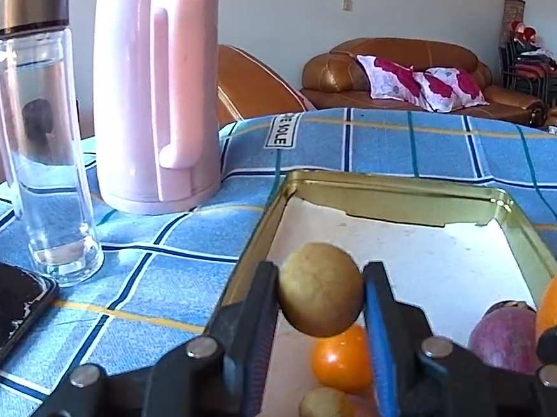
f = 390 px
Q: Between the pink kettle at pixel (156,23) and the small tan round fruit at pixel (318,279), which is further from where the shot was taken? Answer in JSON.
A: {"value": "pink kettle"}
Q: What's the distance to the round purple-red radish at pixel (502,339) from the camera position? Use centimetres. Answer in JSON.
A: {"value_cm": 15.7}
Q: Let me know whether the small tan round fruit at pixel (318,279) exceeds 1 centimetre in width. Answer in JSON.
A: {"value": true}
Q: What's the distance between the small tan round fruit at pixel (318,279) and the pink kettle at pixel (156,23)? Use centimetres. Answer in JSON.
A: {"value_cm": 26.0}
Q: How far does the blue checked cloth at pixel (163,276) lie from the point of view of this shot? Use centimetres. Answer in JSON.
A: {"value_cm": 25.9}
